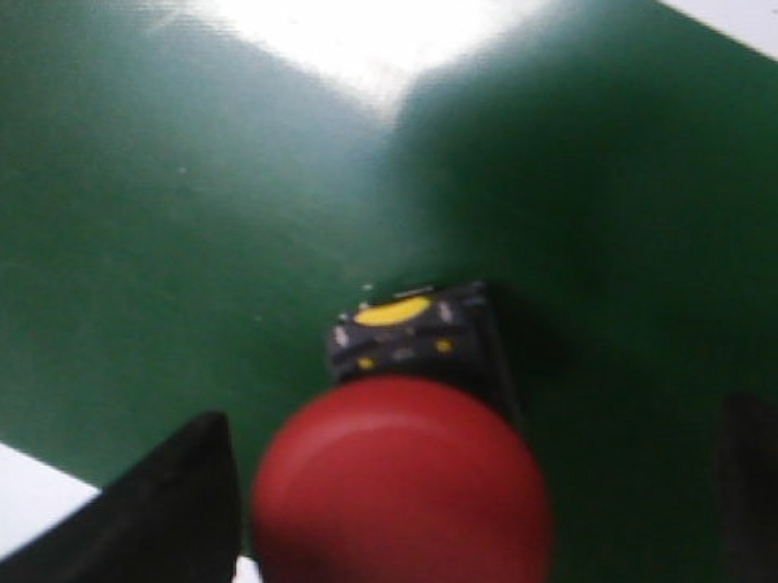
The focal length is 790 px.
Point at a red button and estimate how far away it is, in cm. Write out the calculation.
Position in the image: (402, 513)
Endpoints: (253, 514), (550, 514)
Apparent span = 550 − 253 = 297 px
Physical span ≈ 3.8 cm
Depth = focal length × physical span ÷ apparent span = 790 × 3.8 ÷ 297 = 10.1 cm
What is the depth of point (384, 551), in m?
0.097
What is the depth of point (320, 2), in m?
0.155
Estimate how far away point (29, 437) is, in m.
0.170
